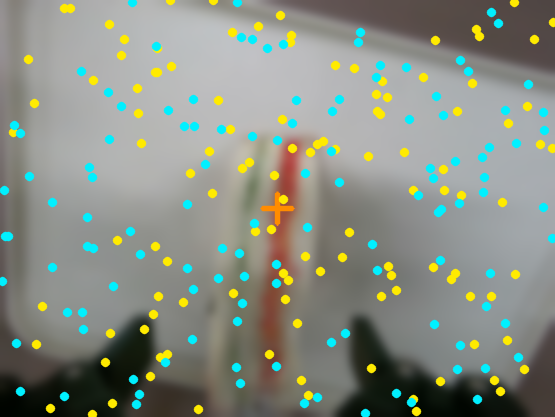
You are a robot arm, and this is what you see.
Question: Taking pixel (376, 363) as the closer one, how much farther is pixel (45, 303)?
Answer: 5.7 in

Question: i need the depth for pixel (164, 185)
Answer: 8.9 in

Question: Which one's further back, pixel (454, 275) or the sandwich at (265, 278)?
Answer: pixel (454, 275)

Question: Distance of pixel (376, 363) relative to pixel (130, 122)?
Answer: 7.7 in

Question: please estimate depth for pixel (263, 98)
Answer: 8.2 in

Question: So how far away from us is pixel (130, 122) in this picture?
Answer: 8.5 in

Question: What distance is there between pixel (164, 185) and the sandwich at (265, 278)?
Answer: 4.3 in

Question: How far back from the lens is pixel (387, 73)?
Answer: 7.9 in

